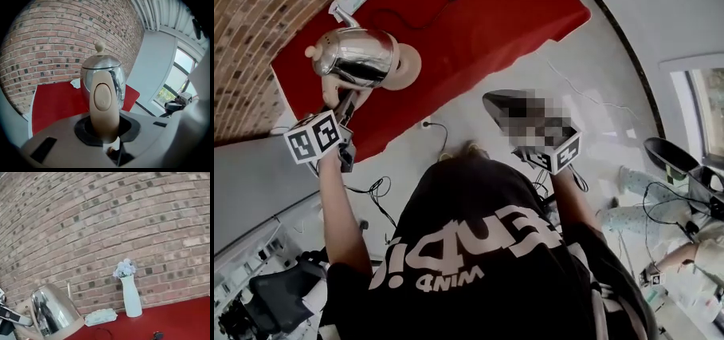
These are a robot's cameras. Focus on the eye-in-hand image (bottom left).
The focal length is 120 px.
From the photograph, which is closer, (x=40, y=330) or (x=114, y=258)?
(x=40, y=330)

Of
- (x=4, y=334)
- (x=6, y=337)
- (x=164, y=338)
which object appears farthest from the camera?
(x=6, y=337)

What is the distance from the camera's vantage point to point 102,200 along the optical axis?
2.806ft

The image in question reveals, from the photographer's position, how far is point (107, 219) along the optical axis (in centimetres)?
84.4

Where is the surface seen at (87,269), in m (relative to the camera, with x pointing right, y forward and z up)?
(-0.115, 0.838, -0.090)

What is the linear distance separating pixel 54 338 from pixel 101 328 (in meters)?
0.387

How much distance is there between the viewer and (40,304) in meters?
0.294

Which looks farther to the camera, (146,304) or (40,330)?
(146,304)

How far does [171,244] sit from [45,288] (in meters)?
0.764

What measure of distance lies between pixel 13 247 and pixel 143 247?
42.64 inches

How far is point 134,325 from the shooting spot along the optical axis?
0.563 m

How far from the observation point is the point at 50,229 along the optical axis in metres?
0.898

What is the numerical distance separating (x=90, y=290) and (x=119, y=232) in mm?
422

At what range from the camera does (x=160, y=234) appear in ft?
2.604

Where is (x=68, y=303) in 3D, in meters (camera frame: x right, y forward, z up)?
(-0.105, 0.330, -0.140)

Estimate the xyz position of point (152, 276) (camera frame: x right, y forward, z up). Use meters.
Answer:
(0.306, 0.781, -0.116)

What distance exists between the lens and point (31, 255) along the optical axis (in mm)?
912

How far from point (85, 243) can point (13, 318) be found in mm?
681

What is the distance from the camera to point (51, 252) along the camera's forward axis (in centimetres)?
88.7

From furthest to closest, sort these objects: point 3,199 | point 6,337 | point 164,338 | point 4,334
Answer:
point 3,199 → point 6,337 → point 164,338 → point 4,334

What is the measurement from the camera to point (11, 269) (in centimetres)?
94.2

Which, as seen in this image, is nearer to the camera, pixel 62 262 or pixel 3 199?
pixel 62 262

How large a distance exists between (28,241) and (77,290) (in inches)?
23.43
